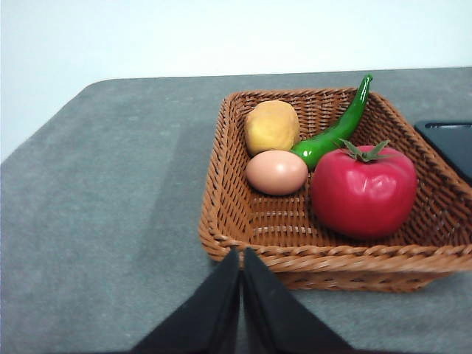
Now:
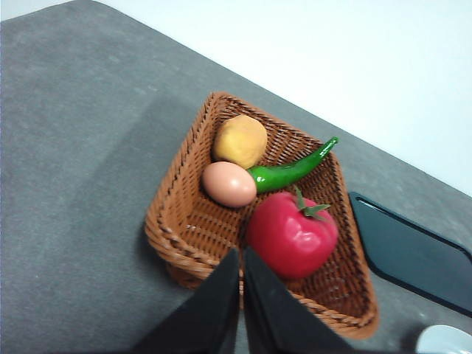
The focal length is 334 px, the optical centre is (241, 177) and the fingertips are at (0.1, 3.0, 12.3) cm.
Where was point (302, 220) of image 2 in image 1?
[363, 167]
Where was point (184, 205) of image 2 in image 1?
[239, 211]
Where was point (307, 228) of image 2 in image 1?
[374, 173]
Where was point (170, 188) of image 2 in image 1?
[213, 199]
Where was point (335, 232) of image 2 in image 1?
[410, 164]
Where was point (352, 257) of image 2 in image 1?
[444, 182]
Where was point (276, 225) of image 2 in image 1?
[338, 186]
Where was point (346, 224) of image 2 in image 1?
[422, 152]
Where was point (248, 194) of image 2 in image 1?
[299, 172]
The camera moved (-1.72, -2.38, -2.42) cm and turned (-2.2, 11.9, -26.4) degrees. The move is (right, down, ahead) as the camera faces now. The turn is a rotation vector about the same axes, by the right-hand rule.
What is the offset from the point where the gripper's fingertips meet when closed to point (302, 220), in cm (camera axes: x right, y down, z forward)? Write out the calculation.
Same point in image 1: (363, 167)
Lens distortion: small
Without the rotation = (363, 167) rotated by (2.2, -11.9, 26.4) degrees = (286, 193)
Parallax in y = 193 - 220 = -27 px
Pixels from centre = 193 - 177 = 16 px
Depth = (focal length × move down - pixels from centre × move ahead) / parallax = (334 × (-2.38) - 16 × (-2.42)) / (-27) = (-794.92 - (-38.72)) / (-27) = -756.2 / (-27) = 28.0 cm
Right of the camera = (x - centre x) × depth / focal length = (302 - 241) × 28.0 / 334 = 5.1 cm
Down from the camera = (y - centre y) × depth / focal length = (220 - 177) × 28.0 / 334 = 3.6 cm
From the fingertips = (right, down, depth) - fingertips = (5.1, 3.6, 28.0) - (0.1, 3.0, 12.3) = (5.0, 0.6, 15.7) cm
Would closing now pinch that exact spot? no
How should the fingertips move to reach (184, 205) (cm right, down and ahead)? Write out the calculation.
Same point in image 1: (239, 211)
Lens distortion: small
Without the rotation = (239, 211) rotated by (2.2, -11.9, 26.4) degrees = (159, 179)
Parallax in y = 179 - 205 = -26 px
Pixels from centre = 179 - 177 = 2 px
Depth = (focal length × move down - pixels from centre × move ahead) / parallax = (334 × (-2.38) - 2 × (-2.42)) / (-26) = (-794.92 - (-4.84)) / (-26) = -790.08 / (-26) = 30.4 cm
Right of the camera = (x - centre x) × depth / focal length = (184 - 241) × 30.4 / 334 = -5.2 cm
Down from the camera = (y - centre y) × depth / focal length = (205 - 177) × 30.4 / 334 = 2.5 cm
From the fingertips = (right, down, depth) - fingertips = (-5.2, 2.5, 30.4) - (0.1, 3.0, 12.3) = (-5.3, -0.5, 18.1) cm
Would closing now pinch that exact spot? no
